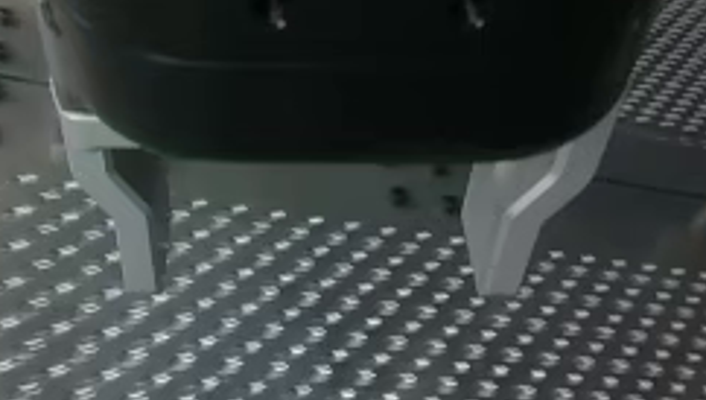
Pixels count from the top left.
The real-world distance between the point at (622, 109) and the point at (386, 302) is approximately 11.5 inches.
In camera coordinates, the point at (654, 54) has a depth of 28.0 inches.
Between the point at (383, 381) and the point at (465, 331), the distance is 2.3 inches.
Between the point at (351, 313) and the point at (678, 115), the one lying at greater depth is the point at (678, 115).
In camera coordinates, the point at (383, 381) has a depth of 15.1 inches.
